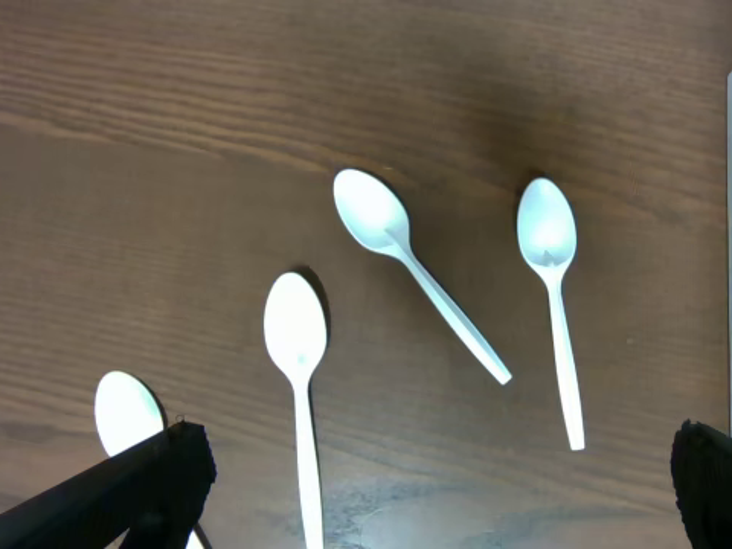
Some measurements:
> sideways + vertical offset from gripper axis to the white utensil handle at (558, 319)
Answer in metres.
right by 0.078 m, then down by 0.091 m
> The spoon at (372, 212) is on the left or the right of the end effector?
left
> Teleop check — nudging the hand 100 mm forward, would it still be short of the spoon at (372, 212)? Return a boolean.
true
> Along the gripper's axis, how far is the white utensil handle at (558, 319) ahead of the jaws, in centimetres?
about 19.9 cm
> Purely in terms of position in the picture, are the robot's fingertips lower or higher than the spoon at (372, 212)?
lower
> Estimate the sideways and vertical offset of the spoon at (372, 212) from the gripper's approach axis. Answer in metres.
left by 0.040 m, then down by 0.033 m
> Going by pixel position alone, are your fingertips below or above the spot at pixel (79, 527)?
above
